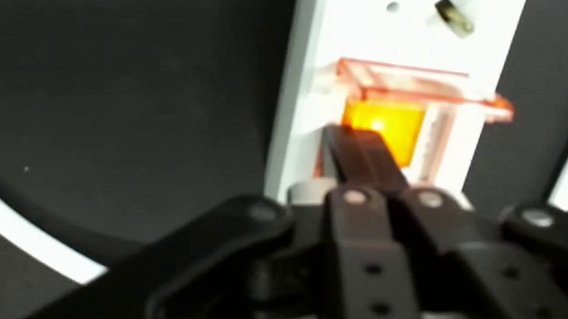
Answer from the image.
the orange switch at x=396, y=125 depth (from camera): 0.177 meters
Euclidean the point at x=423, y=125–the point at x=239, y=108: 0.059 meters
depth of the point at x=545, y=45: 0.205 meters
the point at x=423, y=125 camera range: 0.179 meters
depth reading for the point at x=177, y=208: 0.226 meters
camera-to-point at x=234, y=38 distance: 0.197 meters
point-to-point distance the orange switch at x=396, y=125–the point at x=545, y=45: 0.063 meters
depth to the point at x=48, y=113: 0.205 meters
